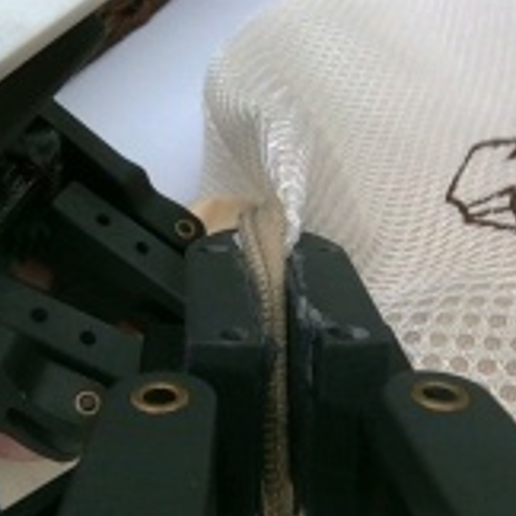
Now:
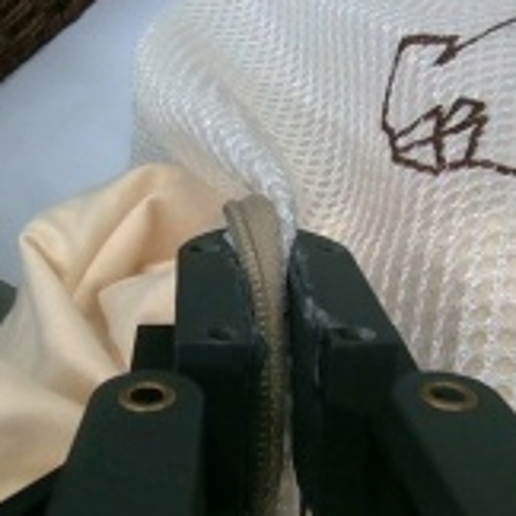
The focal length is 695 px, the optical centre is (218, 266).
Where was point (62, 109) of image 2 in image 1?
[134, 114]
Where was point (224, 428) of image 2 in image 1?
on the gripper
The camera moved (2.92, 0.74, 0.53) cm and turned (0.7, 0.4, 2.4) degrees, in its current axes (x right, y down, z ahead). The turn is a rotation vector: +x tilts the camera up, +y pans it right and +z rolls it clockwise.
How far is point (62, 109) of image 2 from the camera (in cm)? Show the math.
In image 1: (134, 114)
Lens distortion: small
Without the rotation = (134, 114) rotated by (-0.7, -0.4, -2.4) degrees = (123, 126)
Shift in x = 123 - 62 = 61 px
Pixels from centre = 123 - 218 = -95 px
Depth = (focal length * move right - pixels from centre * move ahead) / shift = (695 * 2.92 - (-95) * 0.53) / 61 = (2029.4 - (-50.35)) / 61 = 2079.75 / 61 = 34.1 cm
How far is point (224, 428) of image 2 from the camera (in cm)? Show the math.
In image 1: it moves with the camera, so can't triangulate
Depth by eye: about 7.9 cm
